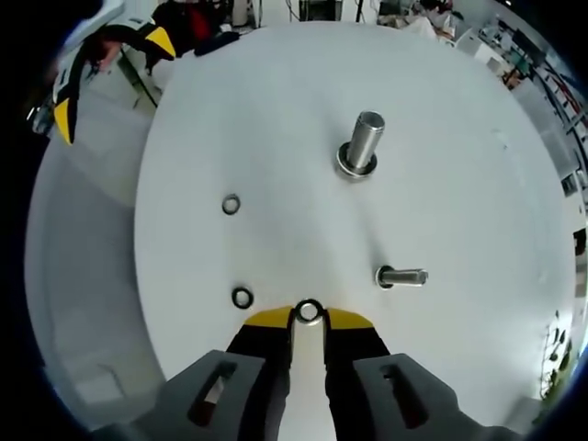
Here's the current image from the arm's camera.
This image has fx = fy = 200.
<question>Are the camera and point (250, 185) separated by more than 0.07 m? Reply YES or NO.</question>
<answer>YES</answer>
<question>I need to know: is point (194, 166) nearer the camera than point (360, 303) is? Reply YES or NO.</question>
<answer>NO</answer>
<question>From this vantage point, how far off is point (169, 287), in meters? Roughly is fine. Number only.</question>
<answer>0.15</answer>
